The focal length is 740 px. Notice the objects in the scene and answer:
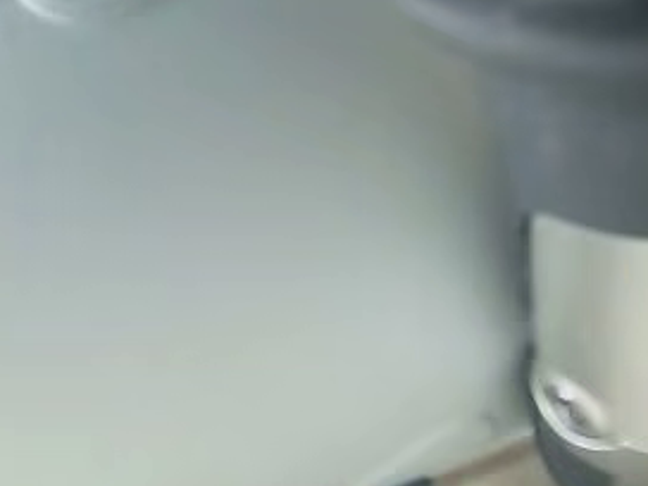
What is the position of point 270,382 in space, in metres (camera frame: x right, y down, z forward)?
(-0.006, 0.016, 0.088)

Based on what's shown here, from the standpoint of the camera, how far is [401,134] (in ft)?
0.295

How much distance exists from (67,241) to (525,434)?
0.221 feet

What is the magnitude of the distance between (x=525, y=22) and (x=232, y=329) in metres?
0.044

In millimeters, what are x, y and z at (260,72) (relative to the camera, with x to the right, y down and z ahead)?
(-7, -20, 85)

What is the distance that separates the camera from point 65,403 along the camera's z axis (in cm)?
7.9

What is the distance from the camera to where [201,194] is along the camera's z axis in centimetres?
8.2

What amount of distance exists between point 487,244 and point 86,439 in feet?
0.169

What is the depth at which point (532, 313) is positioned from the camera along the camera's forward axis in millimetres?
93

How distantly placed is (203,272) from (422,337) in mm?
28

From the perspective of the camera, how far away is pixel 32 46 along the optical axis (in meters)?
0.077

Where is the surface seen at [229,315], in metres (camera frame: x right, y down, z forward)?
(-0.011, 0.008, 0.084)

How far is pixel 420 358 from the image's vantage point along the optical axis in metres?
0.094

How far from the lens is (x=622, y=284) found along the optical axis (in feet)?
0.256

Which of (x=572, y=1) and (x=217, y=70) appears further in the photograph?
(x=217, y=70)

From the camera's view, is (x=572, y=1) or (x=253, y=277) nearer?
(x=572, y=1)

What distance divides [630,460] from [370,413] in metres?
0.028

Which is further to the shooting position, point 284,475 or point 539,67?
point 284,475

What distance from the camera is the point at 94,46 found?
7.9 centimetres

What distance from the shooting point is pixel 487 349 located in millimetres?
96

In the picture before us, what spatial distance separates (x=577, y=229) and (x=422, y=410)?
3.3 cm
